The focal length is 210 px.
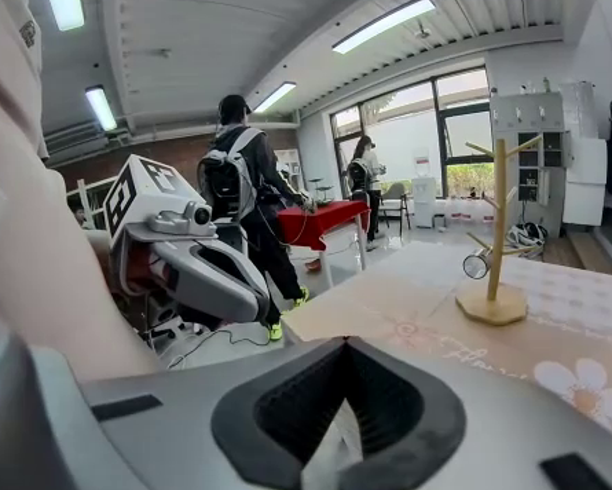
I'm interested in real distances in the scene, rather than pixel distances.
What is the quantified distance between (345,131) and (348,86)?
1.07 metres

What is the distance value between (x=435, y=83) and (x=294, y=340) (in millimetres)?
4276

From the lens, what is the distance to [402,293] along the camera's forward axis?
47.0cm

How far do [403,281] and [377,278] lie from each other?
78 mm

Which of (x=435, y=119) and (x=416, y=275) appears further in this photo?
(x=435, y=119)

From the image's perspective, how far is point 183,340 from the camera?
1.75 meters

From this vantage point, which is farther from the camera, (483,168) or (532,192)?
(483,168)

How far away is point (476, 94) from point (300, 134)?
4.21 meters

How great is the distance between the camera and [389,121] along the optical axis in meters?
3.52

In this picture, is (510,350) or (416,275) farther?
(416,275)

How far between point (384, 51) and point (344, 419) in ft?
13.42

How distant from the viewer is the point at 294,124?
501.9 centimetres

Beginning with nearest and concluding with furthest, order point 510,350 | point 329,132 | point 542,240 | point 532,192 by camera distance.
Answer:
point 510,350, point 542,240, point 532,192, point 329,132

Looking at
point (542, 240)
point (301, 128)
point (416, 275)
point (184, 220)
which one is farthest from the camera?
point (301, 128)

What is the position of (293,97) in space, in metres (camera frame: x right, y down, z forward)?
(-0.388, -3.177, 3.990)

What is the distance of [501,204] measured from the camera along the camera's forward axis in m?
0.26

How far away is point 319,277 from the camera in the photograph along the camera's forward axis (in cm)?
235.9

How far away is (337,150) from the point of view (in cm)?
473.8

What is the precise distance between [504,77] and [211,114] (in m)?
5.38

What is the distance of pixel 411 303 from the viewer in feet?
1.40

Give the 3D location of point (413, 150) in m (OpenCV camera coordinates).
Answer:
(1.673, -1.538, 2.856)

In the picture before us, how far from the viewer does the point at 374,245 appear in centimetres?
287.0

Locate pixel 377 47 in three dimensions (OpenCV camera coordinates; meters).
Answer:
(0.909, -2.971, 2.255)
